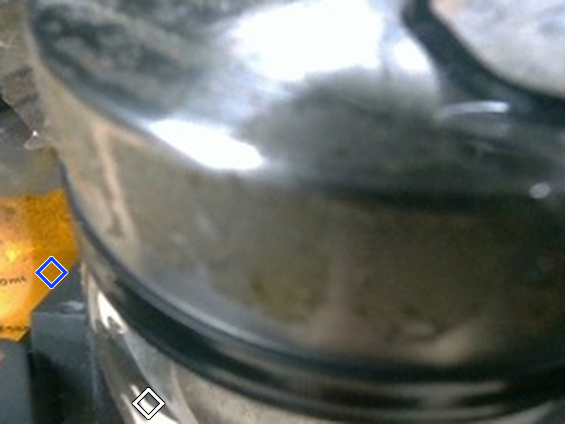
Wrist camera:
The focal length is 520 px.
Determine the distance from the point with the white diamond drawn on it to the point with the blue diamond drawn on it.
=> Best guess: 8.2 centimeters.
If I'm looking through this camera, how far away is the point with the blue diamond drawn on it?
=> Roughly 13.4 centimeters from the viewpoint.
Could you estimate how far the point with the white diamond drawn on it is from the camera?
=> 6.6 centimeters, roughly.
